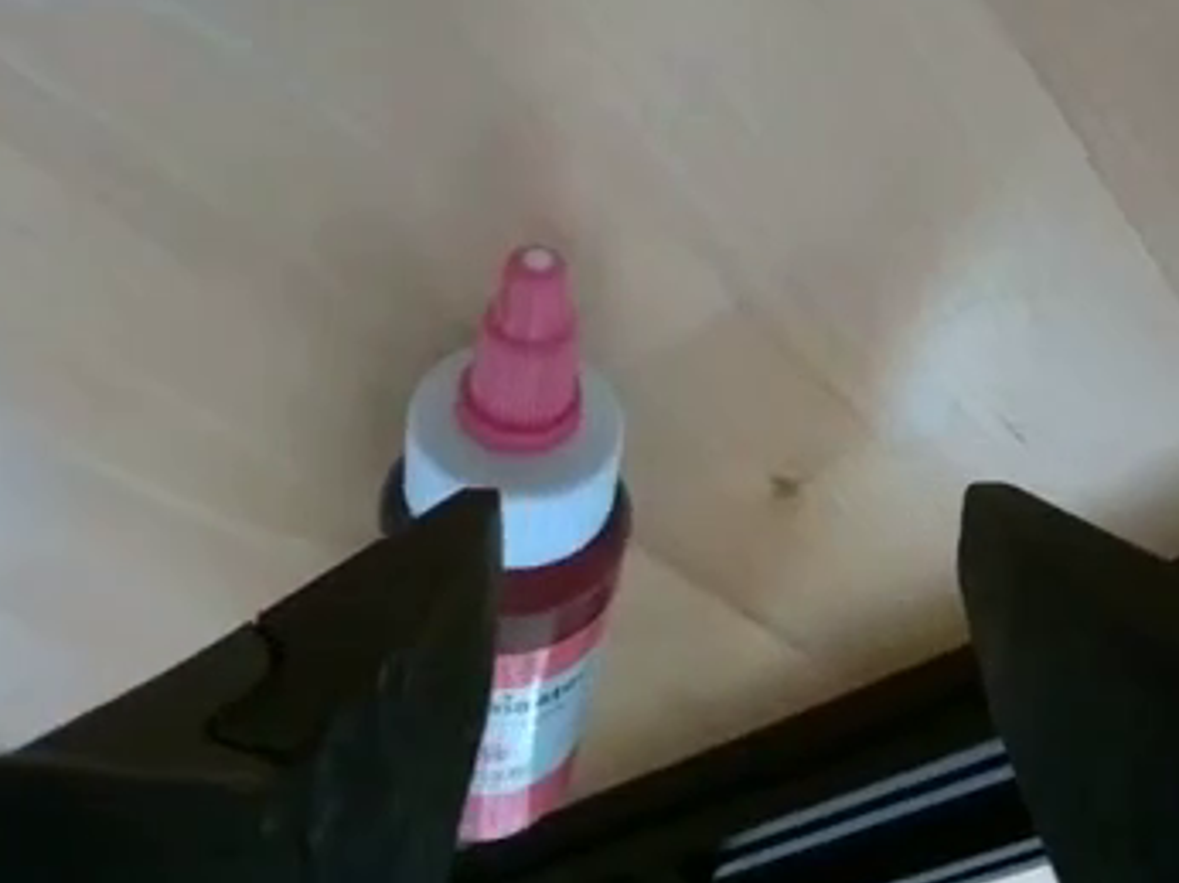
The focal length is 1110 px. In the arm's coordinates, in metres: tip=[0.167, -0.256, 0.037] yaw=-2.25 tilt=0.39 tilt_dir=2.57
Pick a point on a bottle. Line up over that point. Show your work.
Bottle: pixel (516, 421)
Going straight down, the gripper lands at: (702, 217)
Gap right in the picture ≈ -0.024 m
Gap up in the picture ≈ -0.007 m
Picture right, in the arm's axes = (cos(yaw), sin(yaw)) = (cos(-2.25), sin(-2.25)) = (-0.628, -0.778)
Picture up, in the arm's axes = (-sin(yaw), cos(yaw)) = (0.778, -0.628)
Move = gap right × picture right + gap up × picture up = -0.024 × (-0.628, -0.778) + (-0.007) × (0.778, -0.628) = (0.010, 0.023) m
Target = tip + move = (0.167, -0.256) + (0.010, 0.023) = (0.177, -0.233) m
Distance to move = √(0.010² + 0.023²) = 0.025 m
Lined up before the move (within 0.02 m)? 0.025 ≥ 0.02, so no
